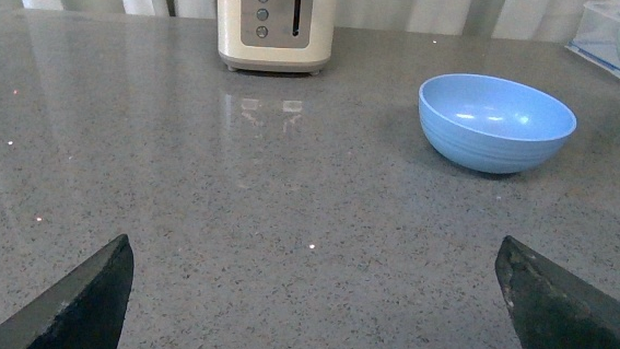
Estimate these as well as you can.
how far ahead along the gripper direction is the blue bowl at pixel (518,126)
Roughly 32.0 cm
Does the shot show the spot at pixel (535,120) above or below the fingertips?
Above
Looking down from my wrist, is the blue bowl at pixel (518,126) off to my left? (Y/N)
N
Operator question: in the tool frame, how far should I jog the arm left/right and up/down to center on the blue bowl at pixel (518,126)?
Right: 24.4 cm / down: 12.1 cm
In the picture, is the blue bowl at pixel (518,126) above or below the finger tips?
Above
